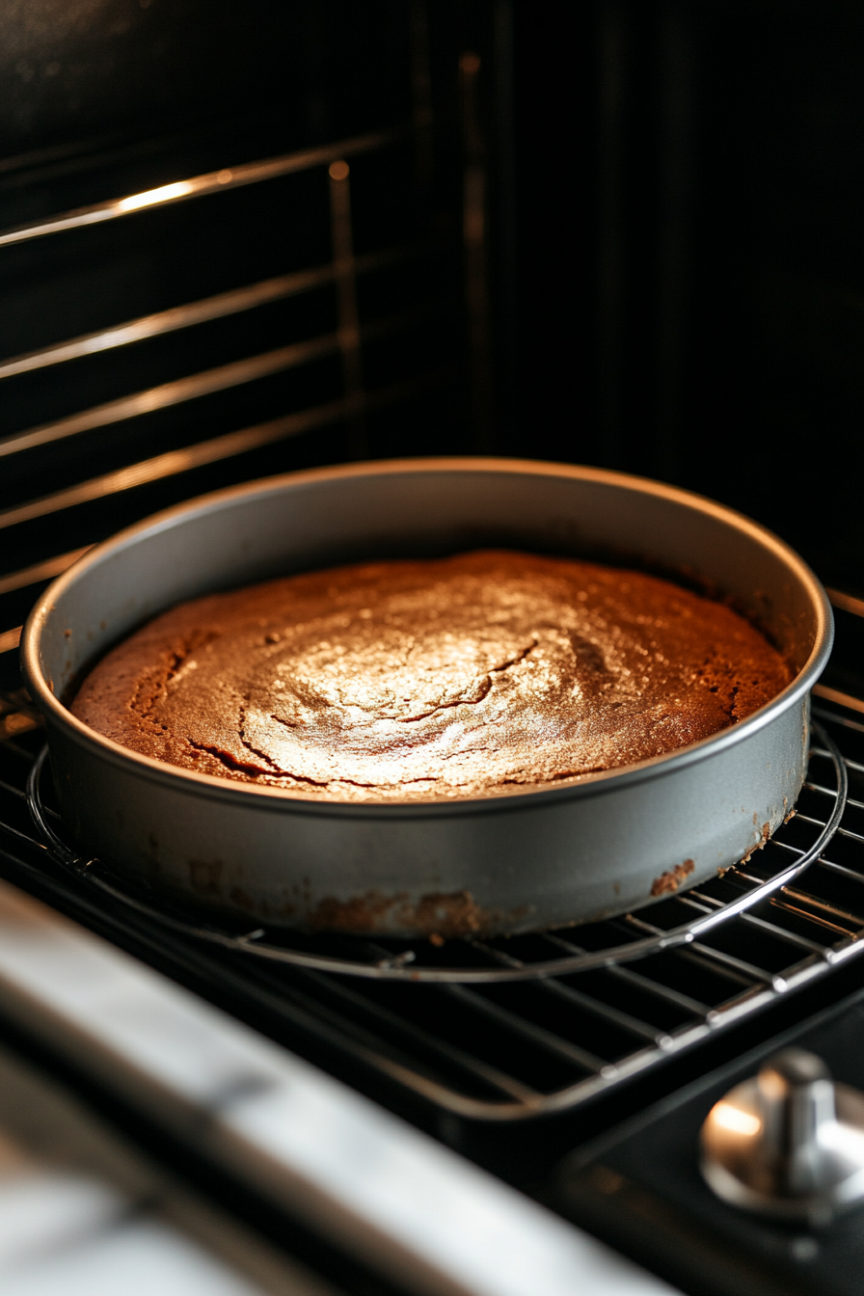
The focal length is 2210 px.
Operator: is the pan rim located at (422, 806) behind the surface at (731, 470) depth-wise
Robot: no
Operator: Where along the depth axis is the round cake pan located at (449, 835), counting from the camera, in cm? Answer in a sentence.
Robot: The depth of the round cake pan located at (449, 835) is 62.4 cm.
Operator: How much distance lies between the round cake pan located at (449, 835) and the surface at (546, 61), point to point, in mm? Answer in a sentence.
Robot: Going straight from the round cake pan located at (449, 835) to the surface at (546, 61) covers 383 mm.
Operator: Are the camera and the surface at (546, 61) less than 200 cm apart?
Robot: yes
